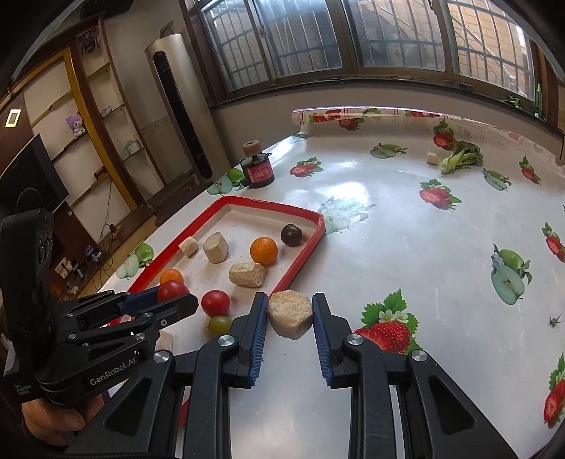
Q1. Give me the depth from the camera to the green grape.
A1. 20.1 cm

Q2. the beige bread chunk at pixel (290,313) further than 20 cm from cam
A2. no

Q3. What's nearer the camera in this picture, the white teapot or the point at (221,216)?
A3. I don't see the white teapot anywhere in the frame.

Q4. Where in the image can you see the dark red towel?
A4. I don't see any dark red towel in this image.

